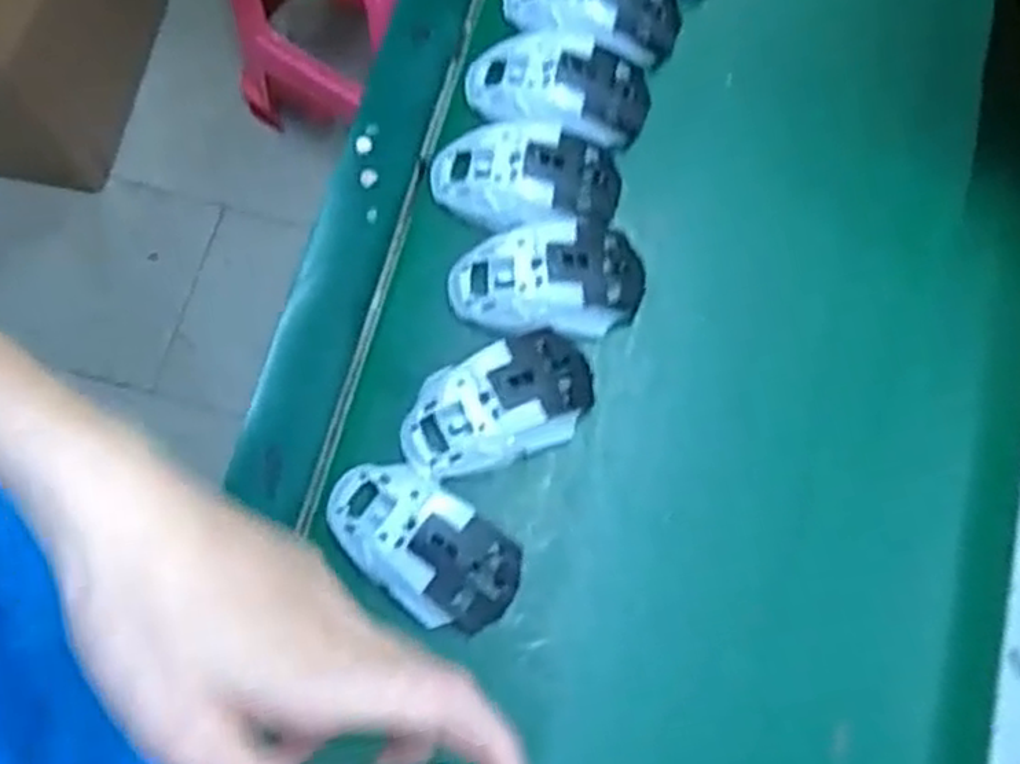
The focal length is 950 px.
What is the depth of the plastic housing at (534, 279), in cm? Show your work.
Endpoints: (448, 274), (644, 289)
Real span ≈ 11.9 cm
Apparent span = √((644 − 448)² + (289 − 274)²) = 197 px
Depth = focal length × real span / apparent span = 950 × 11.9 / 197 = 57.4 cm
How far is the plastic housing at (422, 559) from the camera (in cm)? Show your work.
Endpoints: (340, 478), (504, 614)
Real span ≈ 11.9 cm
Apparent span = √((504 − 340)² + (614 − 478)²) = 213 px
Depth = focal length × real span / apparent span = 950 × 11.9 / 213 = 53.1 cm
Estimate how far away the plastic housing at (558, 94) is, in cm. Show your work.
Endpoints: (469, 65), (650, 107)
Real span ≈ 11.9 cm
Apparent span = √((650 − 469)² + (107 − 65)²) = 186 px
Depth = focal length × real span / apparent span = 950 × 11.9 / 186 = 60.8 cm
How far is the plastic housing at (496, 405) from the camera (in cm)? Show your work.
Endpoints: (400, 441), (590, 368)
Real span ≈ 11.8 cm
Apparent span = √((590 − 400)² + (441 − 368)²) = 204 px
Depth = focal length × real span / apparent span = 950 × 11.8 / 204 = 55.0 cm
